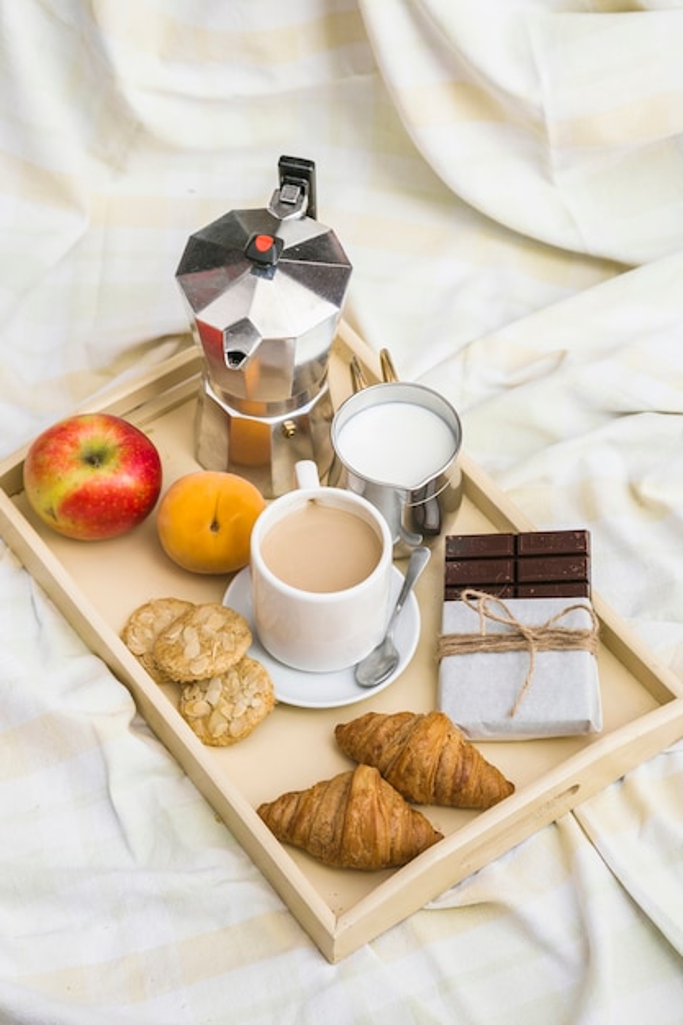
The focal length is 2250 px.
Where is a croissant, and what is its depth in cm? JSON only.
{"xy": [351, 822], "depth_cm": 119.3}
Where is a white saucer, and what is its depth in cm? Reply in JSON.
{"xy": [325, 681], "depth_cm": 128.0}
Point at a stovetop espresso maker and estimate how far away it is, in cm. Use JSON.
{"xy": [264, 333], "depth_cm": 126.9}
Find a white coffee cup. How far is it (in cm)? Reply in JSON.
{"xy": [320, 575], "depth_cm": 124.3}
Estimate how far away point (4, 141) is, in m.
1.479
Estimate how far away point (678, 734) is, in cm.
129.6
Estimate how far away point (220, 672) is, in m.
1.254
